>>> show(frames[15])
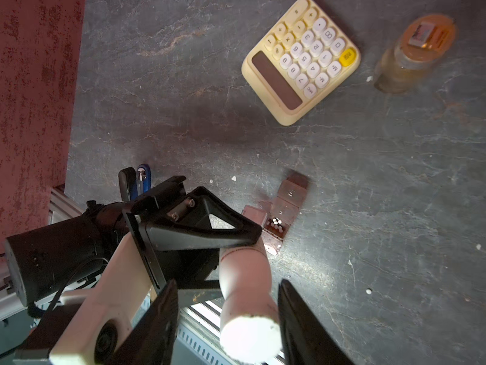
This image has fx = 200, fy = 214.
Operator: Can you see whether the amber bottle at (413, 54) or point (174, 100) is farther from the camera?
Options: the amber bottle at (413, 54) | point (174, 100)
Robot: point (174, 100)
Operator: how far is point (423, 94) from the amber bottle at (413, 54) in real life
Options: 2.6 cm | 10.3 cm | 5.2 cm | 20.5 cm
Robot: 10.3 cm
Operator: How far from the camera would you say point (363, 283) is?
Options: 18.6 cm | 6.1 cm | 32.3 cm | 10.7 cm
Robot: 32.3 cm
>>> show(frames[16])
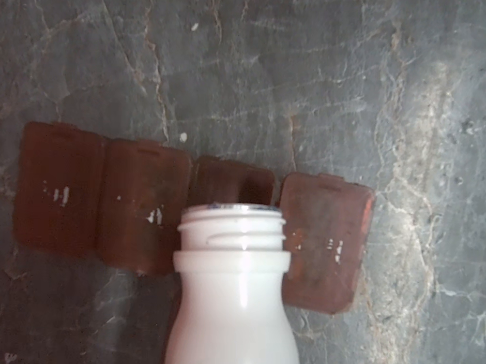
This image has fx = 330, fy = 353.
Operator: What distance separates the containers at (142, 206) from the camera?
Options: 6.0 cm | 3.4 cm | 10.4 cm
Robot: 10.4 cm
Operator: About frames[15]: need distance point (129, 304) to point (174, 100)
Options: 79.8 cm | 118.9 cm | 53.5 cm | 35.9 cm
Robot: 35.9 cm
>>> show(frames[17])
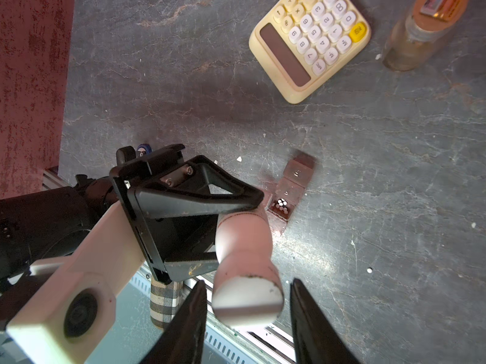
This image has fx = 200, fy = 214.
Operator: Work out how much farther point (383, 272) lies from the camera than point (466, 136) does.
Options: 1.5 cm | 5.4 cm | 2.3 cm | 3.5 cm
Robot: 5.4 cm
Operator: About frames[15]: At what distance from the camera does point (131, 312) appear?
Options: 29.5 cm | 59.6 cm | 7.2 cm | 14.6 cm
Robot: 14.6 cm
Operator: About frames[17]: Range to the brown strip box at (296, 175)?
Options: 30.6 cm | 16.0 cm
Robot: 30.6 cm
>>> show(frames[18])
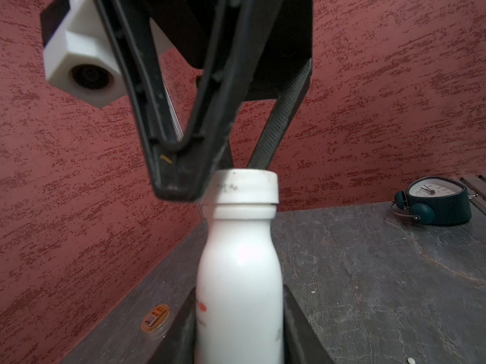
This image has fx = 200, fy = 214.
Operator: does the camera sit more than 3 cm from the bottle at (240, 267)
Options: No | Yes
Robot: Yes
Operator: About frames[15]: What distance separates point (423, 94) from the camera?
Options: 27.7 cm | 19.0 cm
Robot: 27.7 cm
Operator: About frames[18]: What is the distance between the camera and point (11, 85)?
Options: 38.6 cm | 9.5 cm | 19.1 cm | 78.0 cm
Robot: 38.6 cm
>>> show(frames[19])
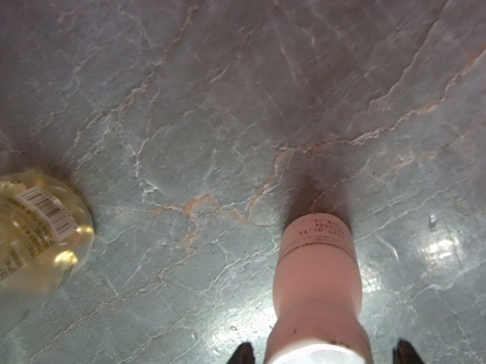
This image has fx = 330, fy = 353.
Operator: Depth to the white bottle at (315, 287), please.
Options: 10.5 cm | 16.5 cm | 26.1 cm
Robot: 10.5 cm
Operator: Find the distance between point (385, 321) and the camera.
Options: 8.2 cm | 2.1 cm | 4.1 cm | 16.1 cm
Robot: 16.1 cm
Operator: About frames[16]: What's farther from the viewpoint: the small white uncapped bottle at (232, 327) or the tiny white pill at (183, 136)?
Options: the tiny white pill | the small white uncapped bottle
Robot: the tiny white pill
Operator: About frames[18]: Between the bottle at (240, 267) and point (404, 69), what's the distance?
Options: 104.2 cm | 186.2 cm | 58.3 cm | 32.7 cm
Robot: 58.3 cm
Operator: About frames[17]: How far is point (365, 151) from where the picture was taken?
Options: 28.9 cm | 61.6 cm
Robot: 28.9 cm
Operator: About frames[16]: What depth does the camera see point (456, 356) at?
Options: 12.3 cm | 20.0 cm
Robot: 12.3 cm
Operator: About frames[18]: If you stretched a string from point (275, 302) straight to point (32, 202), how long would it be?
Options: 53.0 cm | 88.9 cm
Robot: 53.0 cm
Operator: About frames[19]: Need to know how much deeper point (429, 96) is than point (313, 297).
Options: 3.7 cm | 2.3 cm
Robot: 2.3 cm
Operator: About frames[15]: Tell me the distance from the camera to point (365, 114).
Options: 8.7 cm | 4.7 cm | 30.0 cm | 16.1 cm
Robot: 30.0 cm
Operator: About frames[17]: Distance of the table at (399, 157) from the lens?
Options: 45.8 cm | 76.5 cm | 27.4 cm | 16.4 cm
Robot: 27.4 cm
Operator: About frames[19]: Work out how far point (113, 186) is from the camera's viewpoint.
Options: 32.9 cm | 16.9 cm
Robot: 16.9 cm
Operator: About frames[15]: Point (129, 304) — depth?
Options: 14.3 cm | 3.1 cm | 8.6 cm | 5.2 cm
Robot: 14.3 cm
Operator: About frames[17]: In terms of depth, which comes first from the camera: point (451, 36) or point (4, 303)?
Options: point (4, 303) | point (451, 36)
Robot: point (4, 303)
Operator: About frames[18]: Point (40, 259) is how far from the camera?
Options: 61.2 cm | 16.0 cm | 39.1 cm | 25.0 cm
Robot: 39.1 cm
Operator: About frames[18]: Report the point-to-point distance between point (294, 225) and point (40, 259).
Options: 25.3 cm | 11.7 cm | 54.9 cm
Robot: 54.9 cm
